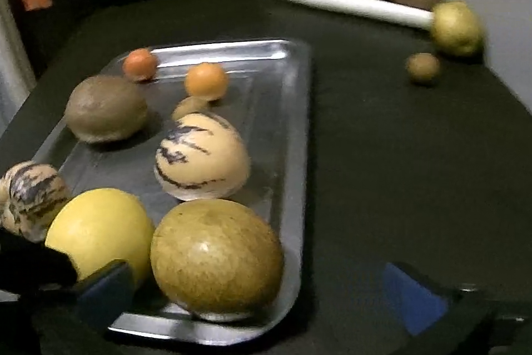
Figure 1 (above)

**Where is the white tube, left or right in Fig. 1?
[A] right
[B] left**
[A] right

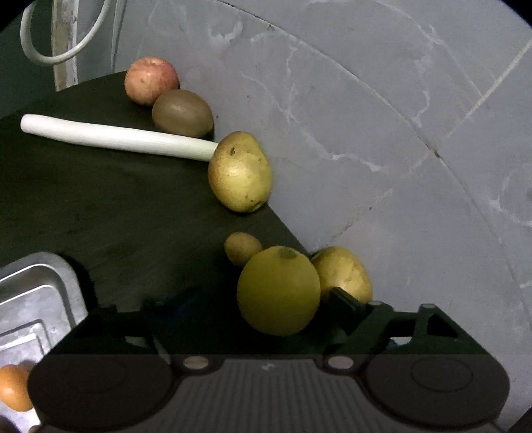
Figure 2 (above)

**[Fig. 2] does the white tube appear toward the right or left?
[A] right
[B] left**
[B] left

